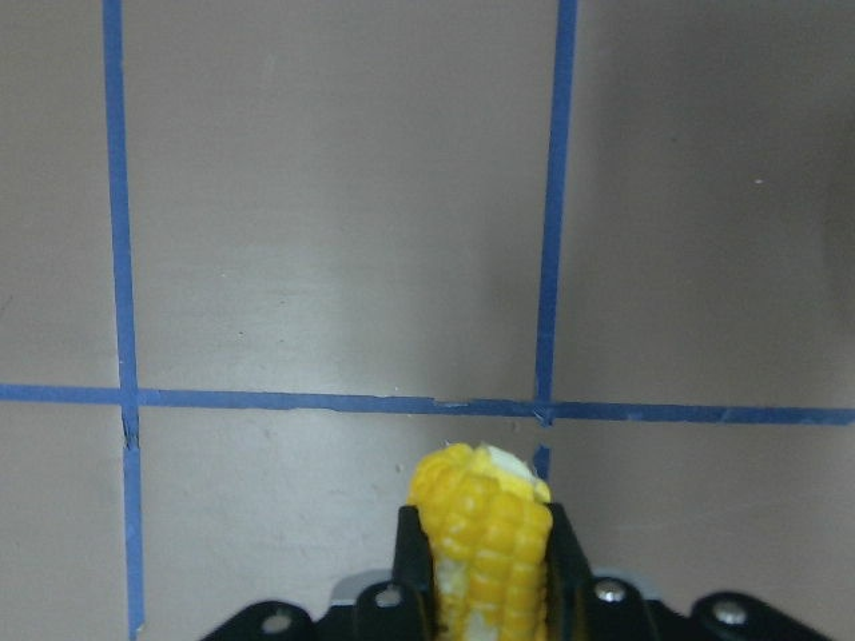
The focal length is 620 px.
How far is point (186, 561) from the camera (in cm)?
37.2
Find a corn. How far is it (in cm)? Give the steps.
Pixel: (478, 500)
Edges: (430, 542), (545, 542)
Apparent size = 545 - 430 = 115 px
Real size ≈ 2.5 cm
Distance from the camera = focal length * real size / apparent size = 620 * 2.5 / 115 = 13.5 cm
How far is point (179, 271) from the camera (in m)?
0.347
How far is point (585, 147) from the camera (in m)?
0.334
